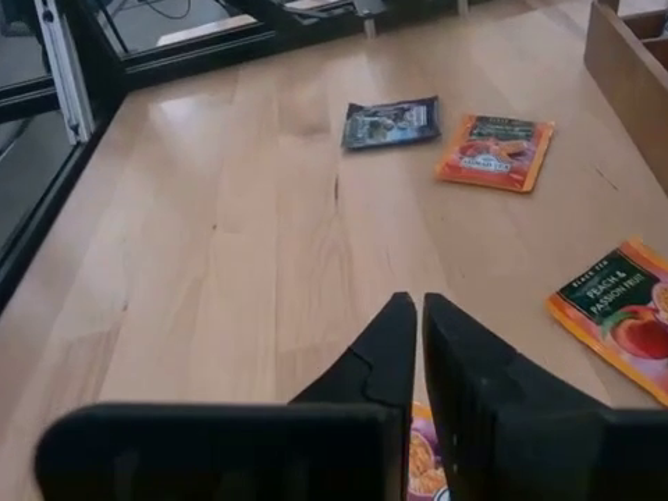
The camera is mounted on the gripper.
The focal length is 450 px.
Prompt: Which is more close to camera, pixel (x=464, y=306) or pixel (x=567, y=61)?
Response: pixel (x=464, y=306)

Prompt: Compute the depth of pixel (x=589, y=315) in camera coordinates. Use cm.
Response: 19.6

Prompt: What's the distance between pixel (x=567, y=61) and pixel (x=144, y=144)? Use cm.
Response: 38.8

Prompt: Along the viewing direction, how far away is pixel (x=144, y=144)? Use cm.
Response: 44.3

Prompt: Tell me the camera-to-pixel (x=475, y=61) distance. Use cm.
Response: 40.4

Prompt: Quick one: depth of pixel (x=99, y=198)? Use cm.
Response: 38.8

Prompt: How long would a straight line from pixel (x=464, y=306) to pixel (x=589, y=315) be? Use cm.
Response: 5.7

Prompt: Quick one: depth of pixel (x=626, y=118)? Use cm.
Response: 28.1

